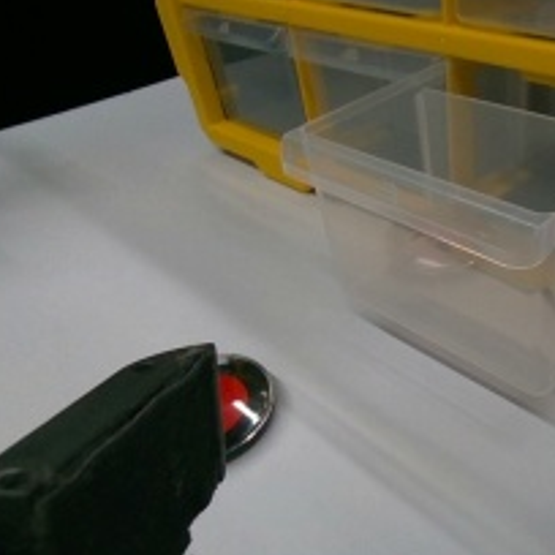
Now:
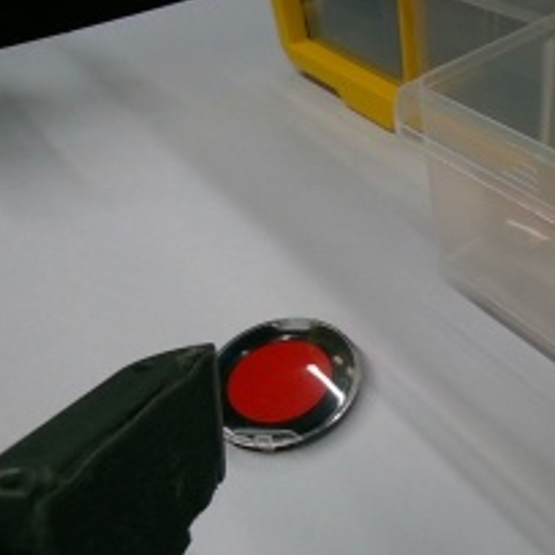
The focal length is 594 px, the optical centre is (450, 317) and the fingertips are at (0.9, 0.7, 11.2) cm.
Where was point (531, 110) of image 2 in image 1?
[414, 152]
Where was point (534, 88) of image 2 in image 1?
[415, 136]
